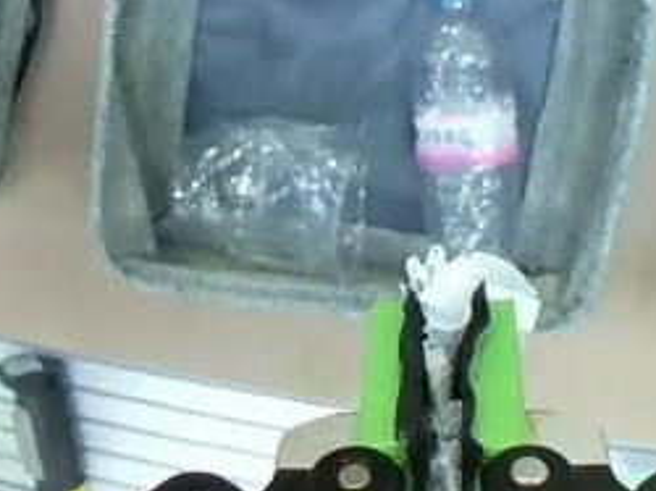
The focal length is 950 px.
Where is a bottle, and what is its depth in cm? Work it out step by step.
Location: (463, 101)
Opposite edges: (415, 110), (512, 110)
Size in pixels = 512 - 415 = 97 px
Physical size: about 5.4 cm
Distance = focal length * physical size / size in pixels = 950 * 5.4 / 97 = 52.9 cm
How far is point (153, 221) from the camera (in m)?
0.557
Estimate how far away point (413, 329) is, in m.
0.141
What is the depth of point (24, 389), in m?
0.724
